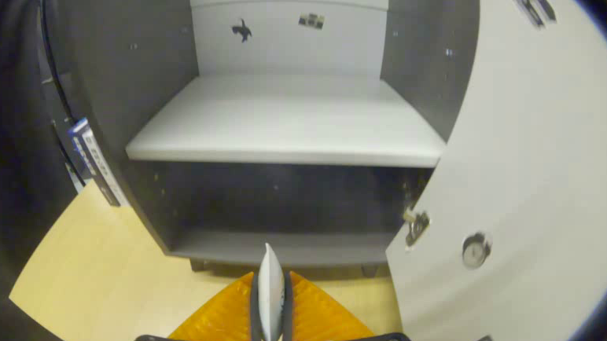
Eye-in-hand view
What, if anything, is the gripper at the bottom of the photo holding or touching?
It seems to be holding a slim, pointed white object between its orange fingers.

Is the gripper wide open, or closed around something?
Closed around something

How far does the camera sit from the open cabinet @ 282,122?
The open cabinet @ 282,122 sits about 27.8 cm away.

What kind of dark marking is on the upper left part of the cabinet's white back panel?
A small black irregular shape

